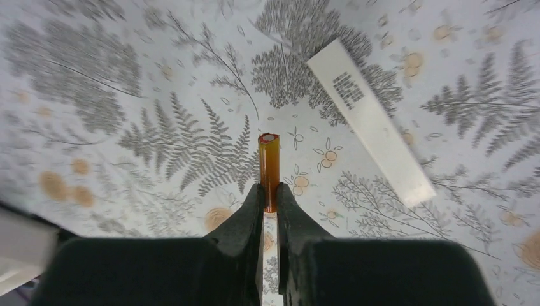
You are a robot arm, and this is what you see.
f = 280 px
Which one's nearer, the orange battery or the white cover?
The orange battery
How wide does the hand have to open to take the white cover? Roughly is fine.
3 centimetres
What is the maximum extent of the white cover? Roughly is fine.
15 centimetres
